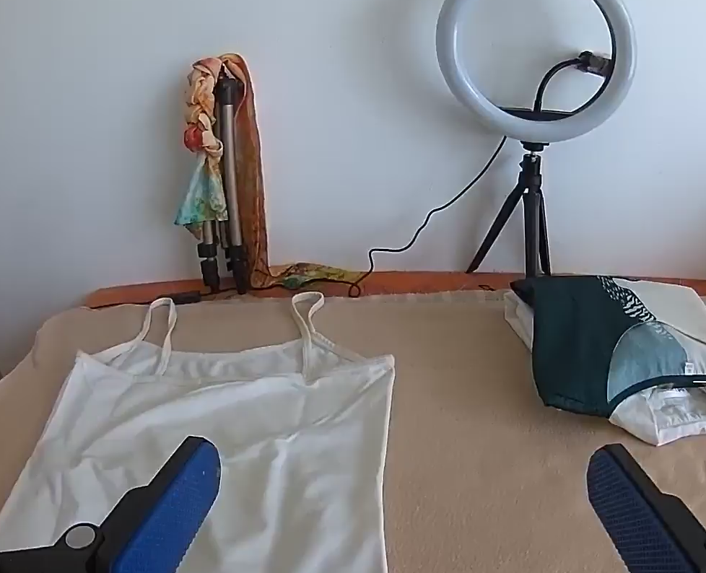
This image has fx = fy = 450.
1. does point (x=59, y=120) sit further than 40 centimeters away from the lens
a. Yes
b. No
a
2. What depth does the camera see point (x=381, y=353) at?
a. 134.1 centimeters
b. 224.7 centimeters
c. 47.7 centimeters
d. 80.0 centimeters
c
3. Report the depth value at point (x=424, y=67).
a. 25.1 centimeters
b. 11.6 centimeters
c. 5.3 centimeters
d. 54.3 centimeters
d
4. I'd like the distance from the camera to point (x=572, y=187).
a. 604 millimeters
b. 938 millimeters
a
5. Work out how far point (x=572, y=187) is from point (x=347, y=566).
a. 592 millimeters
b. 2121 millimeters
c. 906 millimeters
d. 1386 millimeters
a
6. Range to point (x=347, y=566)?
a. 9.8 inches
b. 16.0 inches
a
